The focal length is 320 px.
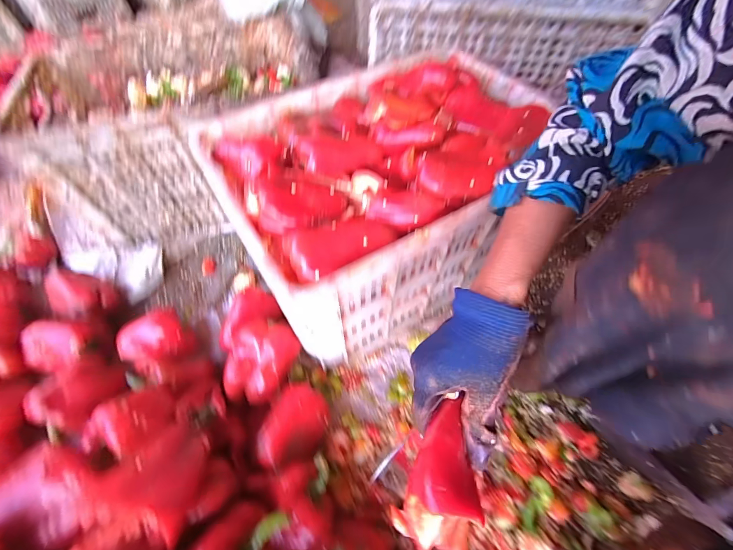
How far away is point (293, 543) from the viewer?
1.201 ft

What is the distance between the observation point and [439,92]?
53.3 centimetres

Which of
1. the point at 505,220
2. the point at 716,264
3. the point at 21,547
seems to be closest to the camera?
the point at 716,264

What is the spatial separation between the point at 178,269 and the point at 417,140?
563 mm

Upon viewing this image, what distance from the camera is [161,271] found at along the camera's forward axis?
66.5 cm

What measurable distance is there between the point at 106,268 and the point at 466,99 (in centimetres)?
75.1

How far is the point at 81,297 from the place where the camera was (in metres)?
0.568

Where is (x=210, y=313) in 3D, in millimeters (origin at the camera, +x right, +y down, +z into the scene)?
(-302, 75, 613)

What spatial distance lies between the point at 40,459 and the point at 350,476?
1.233 feet

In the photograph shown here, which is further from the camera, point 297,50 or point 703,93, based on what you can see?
point 297,50

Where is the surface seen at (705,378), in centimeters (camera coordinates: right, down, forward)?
(15.2, 4.6, 14.2)

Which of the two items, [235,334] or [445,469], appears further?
[235,334]

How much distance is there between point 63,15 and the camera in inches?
50.97

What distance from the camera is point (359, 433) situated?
1.639ft

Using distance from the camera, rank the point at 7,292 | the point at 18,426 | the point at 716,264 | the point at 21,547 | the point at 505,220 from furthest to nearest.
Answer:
the point at 7,292 → the point at 18,426 → the point at 21,547 → the point at 505,220 → the point at 716,264

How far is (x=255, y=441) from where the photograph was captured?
46.4 cm

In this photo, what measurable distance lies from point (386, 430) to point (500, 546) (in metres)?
0.200

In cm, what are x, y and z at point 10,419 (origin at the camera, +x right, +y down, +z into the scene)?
(-51.2, 20.7, 45.5)

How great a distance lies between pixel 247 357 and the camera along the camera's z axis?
47.1 centimetres

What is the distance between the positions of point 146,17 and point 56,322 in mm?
1507

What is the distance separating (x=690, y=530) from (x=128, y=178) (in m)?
0.941

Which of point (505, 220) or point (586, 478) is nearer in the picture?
point (505, 220)

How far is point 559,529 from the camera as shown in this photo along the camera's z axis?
43.0cm
